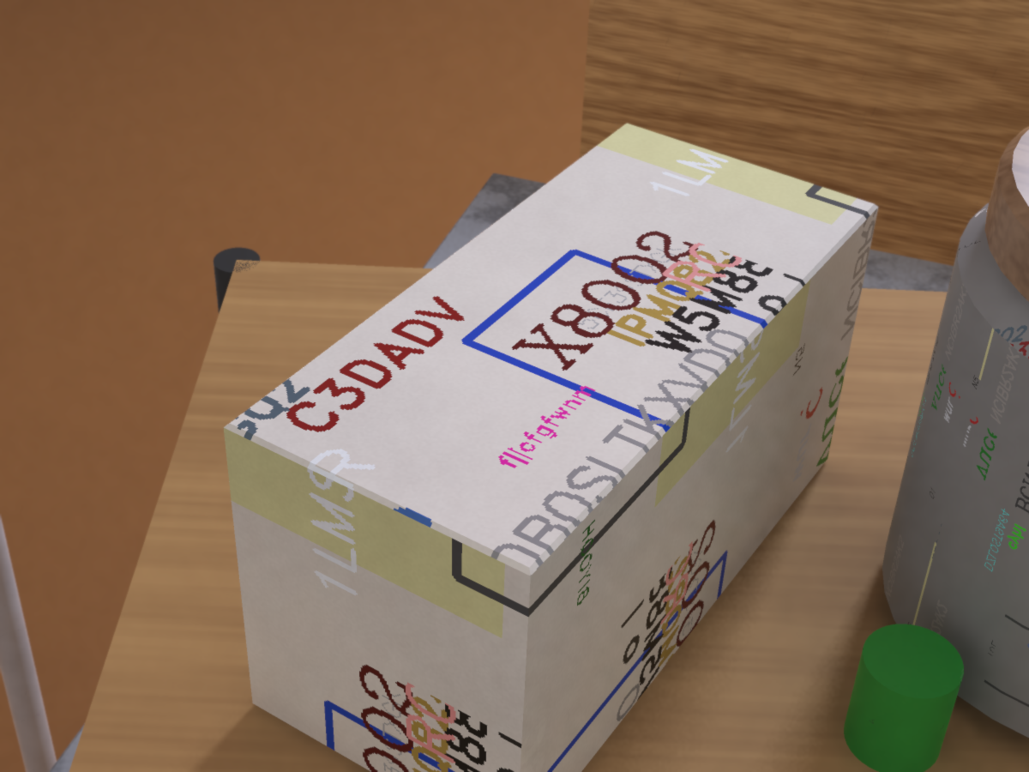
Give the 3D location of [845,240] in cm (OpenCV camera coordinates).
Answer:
(6.9, -3.0, 32.1)

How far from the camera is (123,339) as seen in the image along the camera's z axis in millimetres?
2025

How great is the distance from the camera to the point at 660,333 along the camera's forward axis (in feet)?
0.955

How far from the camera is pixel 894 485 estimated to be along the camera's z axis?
37.0cm

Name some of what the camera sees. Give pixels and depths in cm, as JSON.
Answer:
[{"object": "cylinder", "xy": [902, 698], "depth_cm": 28.8}]

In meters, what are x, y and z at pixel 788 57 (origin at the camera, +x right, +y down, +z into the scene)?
(0.209, -0.251, 1.176)

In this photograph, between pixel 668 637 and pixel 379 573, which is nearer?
pixel 379 573

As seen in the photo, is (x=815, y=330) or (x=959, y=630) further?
(x=815, y=330)

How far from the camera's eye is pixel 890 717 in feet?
0.957

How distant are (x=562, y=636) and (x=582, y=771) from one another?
0.163ft

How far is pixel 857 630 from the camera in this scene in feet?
1.087

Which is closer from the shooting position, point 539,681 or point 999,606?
point 539,681

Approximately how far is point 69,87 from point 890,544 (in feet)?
8.087

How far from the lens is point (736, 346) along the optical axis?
28.8cm

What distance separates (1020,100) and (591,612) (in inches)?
38.20

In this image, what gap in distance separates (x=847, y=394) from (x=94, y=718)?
0.666 feet

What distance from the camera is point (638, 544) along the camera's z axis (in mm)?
278

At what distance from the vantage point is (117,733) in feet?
0.993
